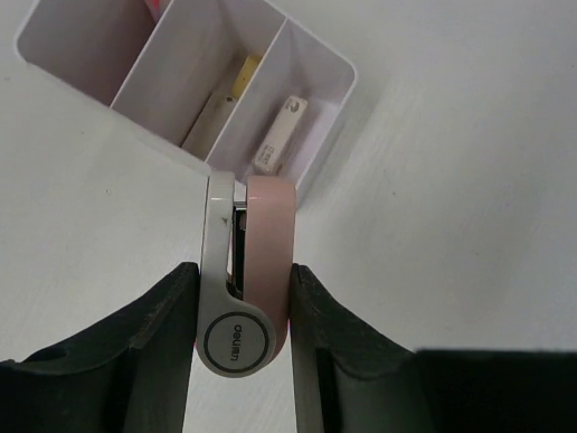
1. Any idea how far the surface at x=186, y=222 is from the surface at x=570, y=22? Tell me briefly.
roughly 0.309 metres
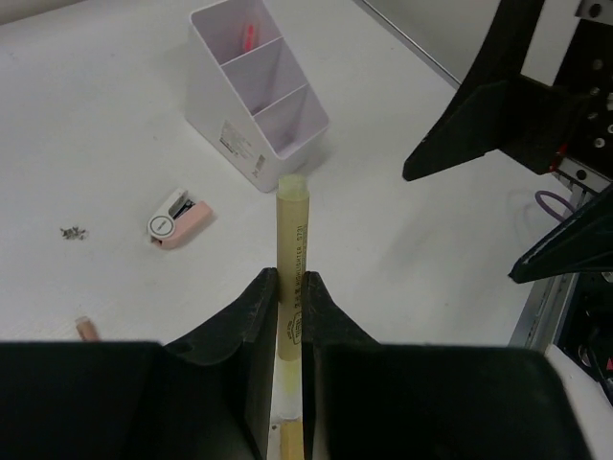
2. Any idea how far the surface at x=367, y=147 is from the surface at x=259, y=60? Tell me briefly.
roughly 0.202 metres
